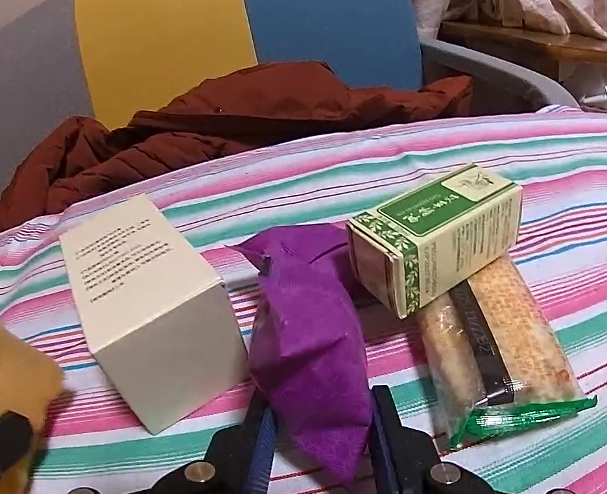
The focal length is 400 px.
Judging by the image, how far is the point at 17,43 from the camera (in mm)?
701

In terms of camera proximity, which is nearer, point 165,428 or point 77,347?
point 165,428

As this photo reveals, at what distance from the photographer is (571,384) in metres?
0.111

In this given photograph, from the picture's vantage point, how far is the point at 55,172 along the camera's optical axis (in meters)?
0.474

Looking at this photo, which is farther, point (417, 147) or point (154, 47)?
point (154, 47)

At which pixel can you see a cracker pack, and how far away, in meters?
(500, 356), 0.122 meters

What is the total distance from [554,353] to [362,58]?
84.4cm

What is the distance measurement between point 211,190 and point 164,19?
2.219 ft

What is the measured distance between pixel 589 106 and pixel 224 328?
3.301 ft

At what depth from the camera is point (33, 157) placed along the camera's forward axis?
0.475m

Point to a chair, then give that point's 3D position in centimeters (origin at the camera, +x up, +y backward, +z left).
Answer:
(244,5), at (52.8, -74.9, 13.1)

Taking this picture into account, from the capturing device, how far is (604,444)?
0.098 metres

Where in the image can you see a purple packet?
[312, 349]

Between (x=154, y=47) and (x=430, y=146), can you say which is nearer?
(x=430, y=146)

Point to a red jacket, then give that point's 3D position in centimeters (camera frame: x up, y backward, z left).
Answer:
(205, 122), at (14.9, -44.9, 11.6)

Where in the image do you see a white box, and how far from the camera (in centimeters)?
[153,304], 12.3 centimeters

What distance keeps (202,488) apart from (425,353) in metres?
0.108

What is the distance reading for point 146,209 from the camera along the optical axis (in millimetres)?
177

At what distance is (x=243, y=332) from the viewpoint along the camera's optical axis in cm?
17.6

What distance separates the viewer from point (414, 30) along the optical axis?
2.671ft

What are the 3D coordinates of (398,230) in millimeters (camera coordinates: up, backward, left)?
(6, -140, -34)

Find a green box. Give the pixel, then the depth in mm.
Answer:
(435, 239), 134 mm

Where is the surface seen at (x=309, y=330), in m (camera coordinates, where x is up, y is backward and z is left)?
(-0.021, -0.098, -0.001)
